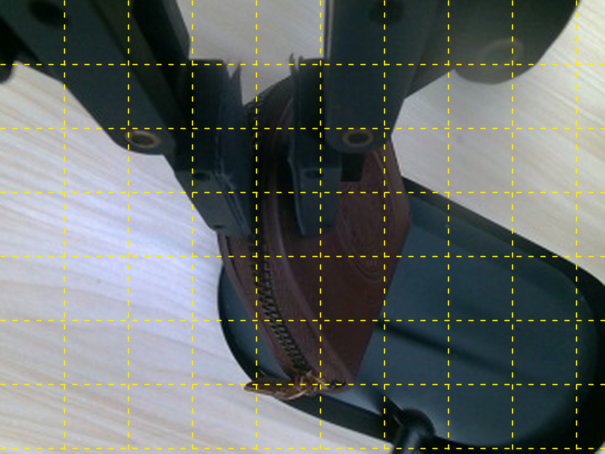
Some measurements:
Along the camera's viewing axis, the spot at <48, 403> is 24.6 centimetres out.
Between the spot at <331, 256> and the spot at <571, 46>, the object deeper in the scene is the spot at <571, 46>.
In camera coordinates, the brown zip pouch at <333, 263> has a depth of 13.3 centimetres.
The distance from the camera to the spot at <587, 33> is 29.6 centimetres.
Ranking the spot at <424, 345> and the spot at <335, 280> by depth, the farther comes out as the spot at <424, 345>.
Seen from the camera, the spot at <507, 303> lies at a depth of 29.3 centimetres.
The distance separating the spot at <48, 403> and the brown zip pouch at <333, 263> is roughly 21.8 centimetres.
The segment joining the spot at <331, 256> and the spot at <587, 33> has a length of 30.0 centimetres.
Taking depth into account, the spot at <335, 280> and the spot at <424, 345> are 17.7 centimetres apart.
